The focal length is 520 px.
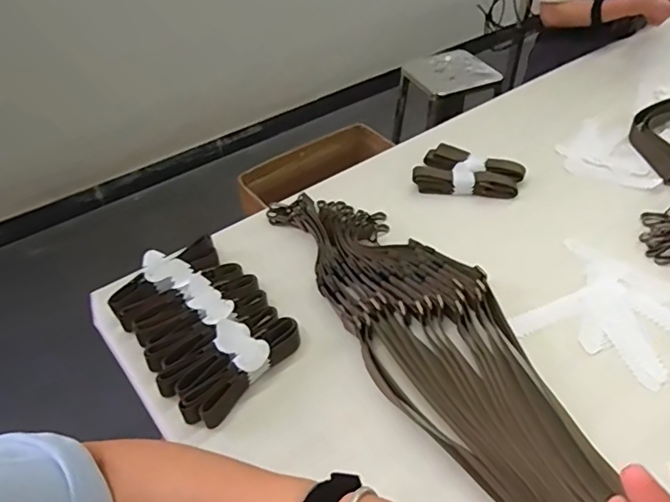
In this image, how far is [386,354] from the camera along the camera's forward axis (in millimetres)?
773

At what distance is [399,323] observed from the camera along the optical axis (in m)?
0.79

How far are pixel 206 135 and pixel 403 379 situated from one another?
2.06 m

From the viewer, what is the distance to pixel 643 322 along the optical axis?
797 mm

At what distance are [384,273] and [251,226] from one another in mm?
293

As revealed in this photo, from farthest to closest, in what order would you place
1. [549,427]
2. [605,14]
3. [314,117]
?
[314,117]
[605,14]
[549,427]

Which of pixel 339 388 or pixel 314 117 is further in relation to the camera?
pixel 314 117

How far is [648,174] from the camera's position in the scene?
41.91 inches

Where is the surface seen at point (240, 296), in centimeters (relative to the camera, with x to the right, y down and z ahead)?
(-14.5, 7.0, 80.4)

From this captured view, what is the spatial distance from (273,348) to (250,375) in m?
0.05

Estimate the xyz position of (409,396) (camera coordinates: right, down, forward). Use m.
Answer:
(0.105, 0.204, 0.739)

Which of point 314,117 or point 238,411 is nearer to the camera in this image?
point 238,411

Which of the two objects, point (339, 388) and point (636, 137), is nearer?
point (339, 388)

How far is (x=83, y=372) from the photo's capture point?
2291 millimetres

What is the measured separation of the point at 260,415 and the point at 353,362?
0.495 feet

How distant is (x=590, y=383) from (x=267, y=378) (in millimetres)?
447

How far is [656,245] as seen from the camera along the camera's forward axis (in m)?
0.91

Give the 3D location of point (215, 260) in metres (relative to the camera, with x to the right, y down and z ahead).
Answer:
(-0.200, 0.016, 0.879)

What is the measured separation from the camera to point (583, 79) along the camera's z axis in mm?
1326

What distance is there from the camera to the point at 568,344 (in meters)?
0.77

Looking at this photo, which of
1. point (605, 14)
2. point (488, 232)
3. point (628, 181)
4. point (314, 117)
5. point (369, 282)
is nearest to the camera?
point (369, 282)

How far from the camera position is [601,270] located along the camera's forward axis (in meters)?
0.87

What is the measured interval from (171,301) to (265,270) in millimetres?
174
